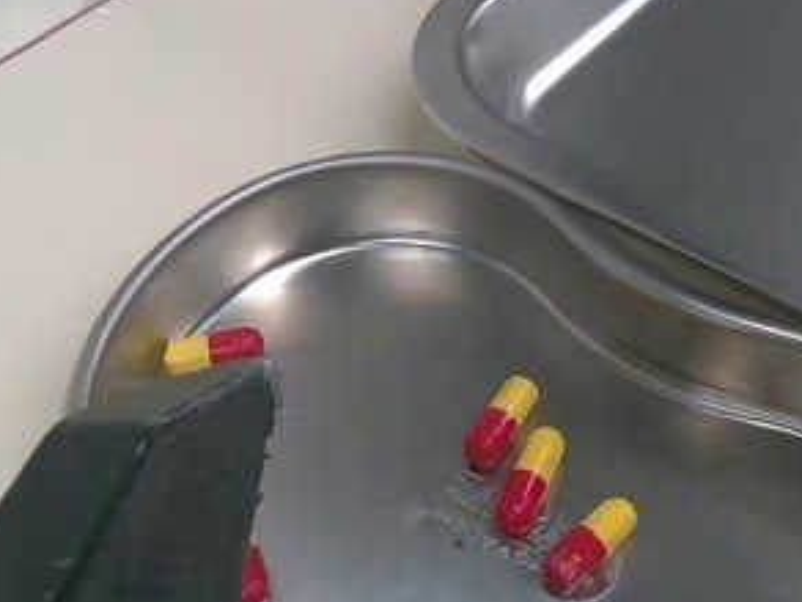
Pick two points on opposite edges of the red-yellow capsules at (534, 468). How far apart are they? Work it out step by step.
Real size ≈ 2.2 cm
Opposite edges: (508, 537), (550, 429)
Size in pixels = √((550 − 508)² + (537 − 429)²) = 116 px
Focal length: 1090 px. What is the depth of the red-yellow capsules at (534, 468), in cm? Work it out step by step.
Depth = focal length × real size ÷ size in pixels = 1090 × 2.2 ÷ 116 = 20.7 cm
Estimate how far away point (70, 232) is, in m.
0.243
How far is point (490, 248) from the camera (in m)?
0.237
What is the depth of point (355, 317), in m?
0.231
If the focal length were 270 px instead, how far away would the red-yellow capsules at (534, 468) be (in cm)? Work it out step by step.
Depth = focal length × real size ÷ size in pixels = 270 × 2.2 ÷ 116 = 5.1 cm
